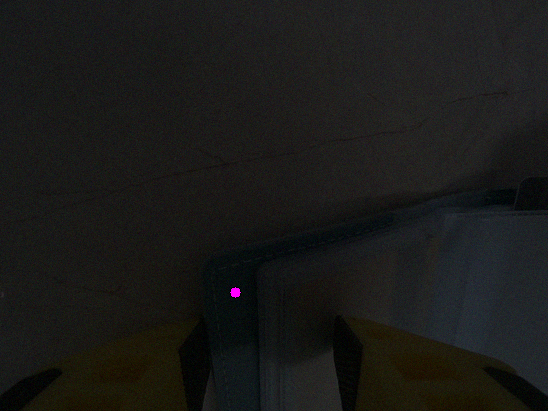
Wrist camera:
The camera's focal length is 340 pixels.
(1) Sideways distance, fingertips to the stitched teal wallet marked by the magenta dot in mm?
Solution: 9 millimeters to the left
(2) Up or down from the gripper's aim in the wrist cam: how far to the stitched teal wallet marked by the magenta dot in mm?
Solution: 17 millimeters up
